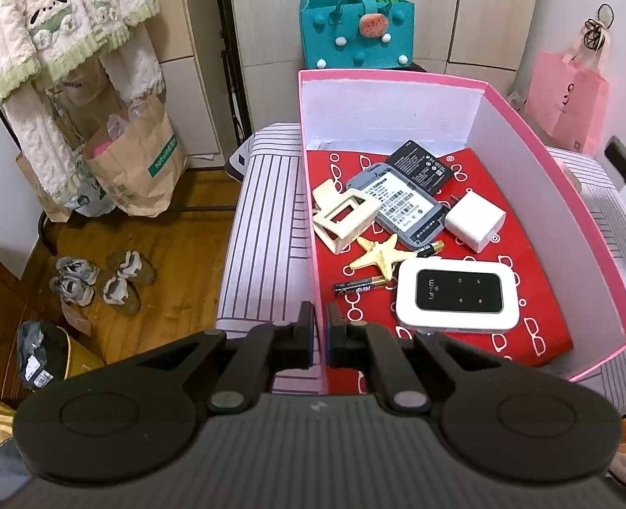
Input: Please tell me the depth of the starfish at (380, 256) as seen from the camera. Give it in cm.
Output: about 24.9 centimeters
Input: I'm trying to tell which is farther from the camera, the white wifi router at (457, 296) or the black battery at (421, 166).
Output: the black battery
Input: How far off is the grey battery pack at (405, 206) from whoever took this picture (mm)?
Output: about 280 millimeters
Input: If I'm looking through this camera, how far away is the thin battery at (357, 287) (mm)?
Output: about 241 millimeters
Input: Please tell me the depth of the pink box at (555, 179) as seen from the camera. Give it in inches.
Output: about 7.5 inches
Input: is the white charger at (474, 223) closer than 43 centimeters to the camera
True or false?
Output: true
